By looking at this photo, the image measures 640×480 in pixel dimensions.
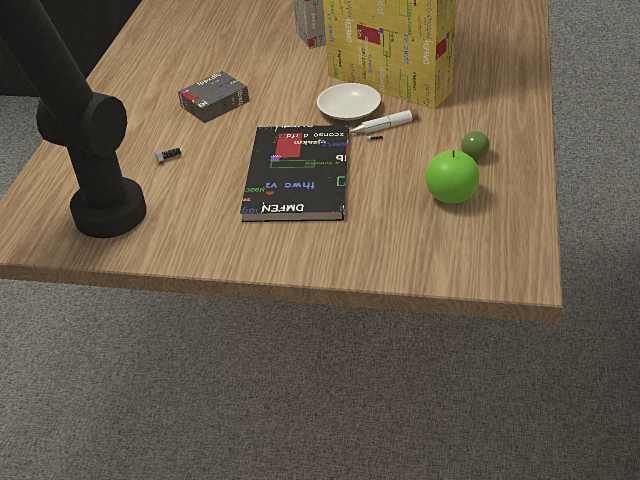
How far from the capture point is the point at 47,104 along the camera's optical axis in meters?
0.991

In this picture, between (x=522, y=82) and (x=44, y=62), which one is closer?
(x=44, y=62)

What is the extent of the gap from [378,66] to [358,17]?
8.1 centimetres

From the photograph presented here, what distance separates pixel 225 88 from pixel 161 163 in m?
0.175

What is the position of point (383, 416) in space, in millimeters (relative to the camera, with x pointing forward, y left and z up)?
(1743, -130, -362)

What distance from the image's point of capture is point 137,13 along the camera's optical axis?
1.602 m

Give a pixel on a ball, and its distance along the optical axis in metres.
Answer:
(475,144), 1.163 metres

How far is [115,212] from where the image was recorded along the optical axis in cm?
110.2

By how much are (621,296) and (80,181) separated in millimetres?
1332

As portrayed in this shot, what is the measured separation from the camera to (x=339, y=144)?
3.983 feet

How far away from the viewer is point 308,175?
45.85 inches

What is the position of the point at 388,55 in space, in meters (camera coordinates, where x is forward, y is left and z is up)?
(1.284, -0.103, 0.279)

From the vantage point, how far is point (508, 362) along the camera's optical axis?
5.988ft

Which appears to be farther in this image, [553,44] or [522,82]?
[553,44]

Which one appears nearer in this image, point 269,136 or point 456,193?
point 456,193

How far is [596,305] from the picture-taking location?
6.334ft

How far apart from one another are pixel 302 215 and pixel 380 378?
79.1 centimetres

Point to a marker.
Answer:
(386, 121)

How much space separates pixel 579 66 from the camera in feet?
8.841
